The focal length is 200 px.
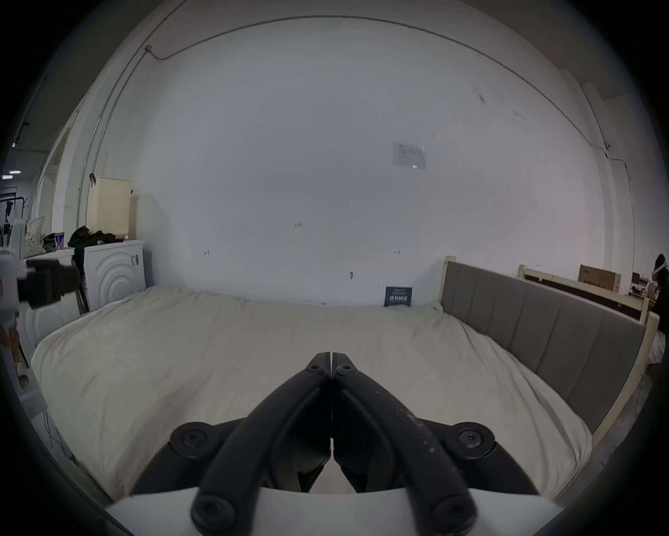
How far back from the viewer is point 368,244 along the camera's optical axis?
1179 mm

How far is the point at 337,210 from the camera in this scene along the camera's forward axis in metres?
1.149

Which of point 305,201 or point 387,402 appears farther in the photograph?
point 305,201

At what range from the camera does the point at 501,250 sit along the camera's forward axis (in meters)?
1.173

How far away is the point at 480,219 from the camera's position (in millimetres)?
1144

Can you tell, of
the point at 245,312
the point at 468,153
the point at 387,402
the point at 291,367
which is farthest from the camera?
the point at 468,153

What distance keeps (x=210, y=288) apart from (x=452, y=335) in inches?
57.60

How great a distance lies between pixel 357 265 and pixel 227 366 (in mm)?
892

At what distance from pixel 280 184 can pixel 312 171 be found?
0.208 metres

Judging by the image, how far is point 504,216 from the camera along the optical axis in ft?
3.718

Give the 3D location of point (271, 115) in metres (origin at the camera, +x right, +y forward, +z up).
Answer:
(-0.424, 1.047, 1.027)

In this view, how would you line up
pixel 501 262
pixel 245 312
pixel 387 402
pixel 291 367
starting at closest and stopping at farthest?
pixel 387 402, pixel 291 367, pixel 245 312, pixel 501 262

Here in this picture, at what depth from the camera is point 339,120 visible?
1059mm

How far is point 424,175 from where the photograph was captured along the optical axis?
1.111 metres

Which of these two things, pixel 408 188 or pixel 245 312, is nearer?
pixel 245 312

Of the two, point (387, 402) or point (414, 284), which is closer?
point (387, 402)

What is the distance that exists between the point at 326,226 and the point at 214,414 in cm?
104.8

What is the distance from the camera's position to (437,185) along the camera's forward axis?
1119 millimetres

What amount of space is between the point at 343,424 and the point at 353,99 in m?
1.544

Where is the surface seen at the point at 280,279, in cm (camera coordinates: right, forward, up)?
(-33.3, 120.8, -6.9)

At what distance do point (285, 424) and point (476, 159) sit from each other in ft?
5.560

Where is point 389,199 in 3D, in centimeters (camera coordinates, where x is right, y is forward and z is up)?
(33.1, 113.8, 41.3)

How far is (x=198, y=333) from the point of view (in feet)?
2.105
